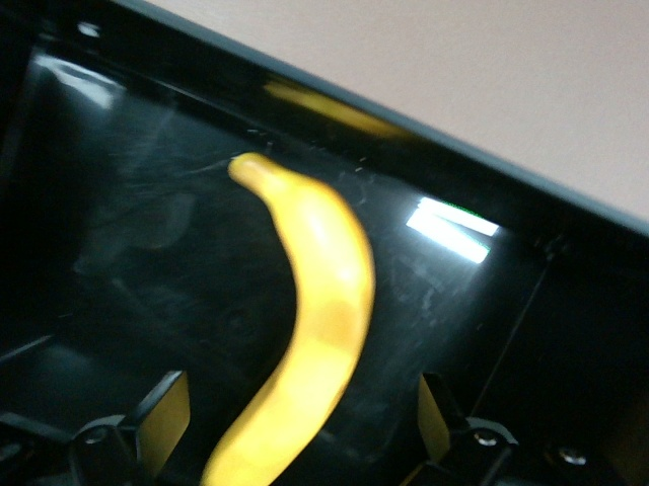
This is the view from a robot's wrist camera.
the spot at pixel (482, 412)–the banana seen at (313, 323) distance (centimeters):
12.2
camera-to-spot at pixel (475, 111) distance (centimeters):
20.8
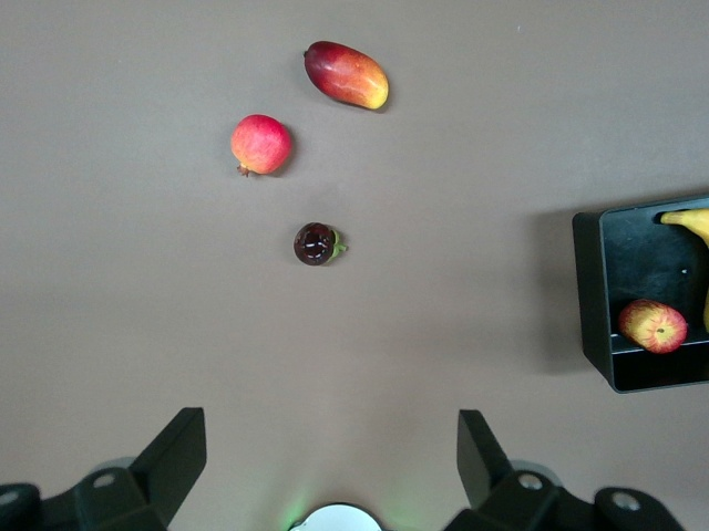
the spot at pixel (675, 271)–the apple seen at (654, 325) distance (centimeters):
11.0
camera-to-apple seen at (654, 325) distance (centimeters):
57.4
